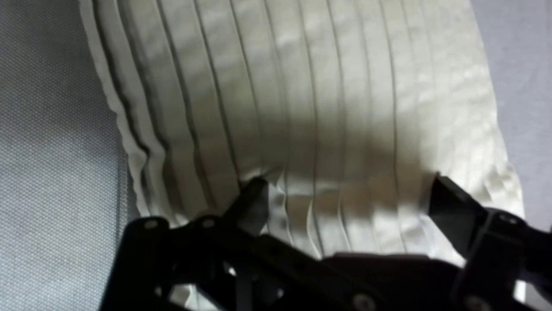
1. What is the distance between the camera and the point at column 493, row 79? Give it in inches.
Looks like 14 inches.
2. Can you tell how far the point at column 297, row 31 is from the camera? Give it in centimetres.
Somewhere near 15 centimetres.
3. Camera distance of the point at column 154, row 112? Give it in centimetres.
Its depth is about 14 centimetres.
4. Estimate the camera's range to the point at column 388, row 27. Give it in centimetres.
It's roughly 16 centimetres from the lens.
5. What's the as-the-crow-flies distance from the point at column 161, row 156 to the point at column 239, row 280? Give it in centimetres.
About 7 centimetres.
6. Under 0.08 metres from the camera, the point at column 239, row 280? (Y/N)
N.
